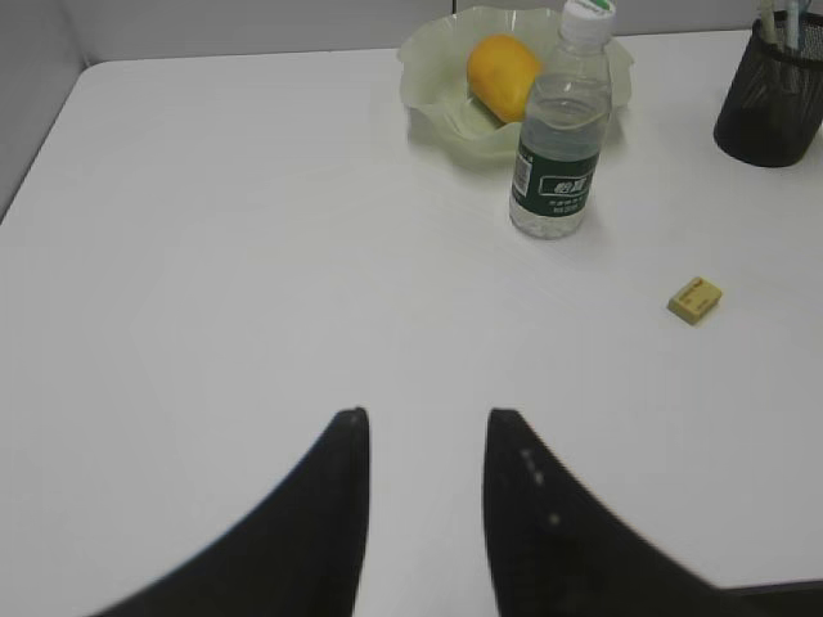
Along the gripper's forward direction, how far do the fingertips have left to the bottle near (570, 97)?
about 0.330 meters

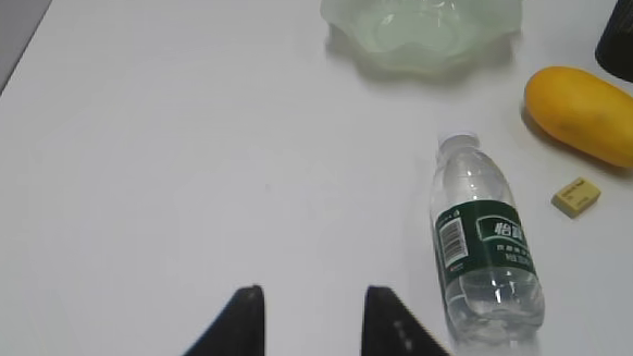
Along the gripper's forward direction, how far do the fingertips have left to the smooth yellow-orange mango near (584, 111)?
about 0.342 meters

